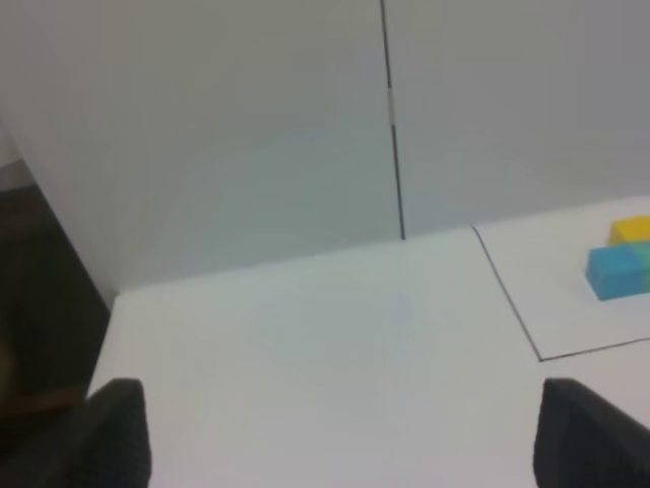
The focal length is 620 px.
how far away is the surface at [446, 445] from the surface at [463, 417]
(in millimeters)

Somewhere around 34mm.

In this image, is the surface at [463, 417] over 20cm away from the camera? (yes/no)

Yes.

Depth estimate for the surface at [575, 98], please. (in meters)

Estimated at 0.690m.

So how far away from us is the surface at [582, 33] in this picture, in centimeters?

Close to 64.6cm.

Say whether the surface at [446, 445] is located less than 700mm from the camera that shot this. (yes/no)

Yes.

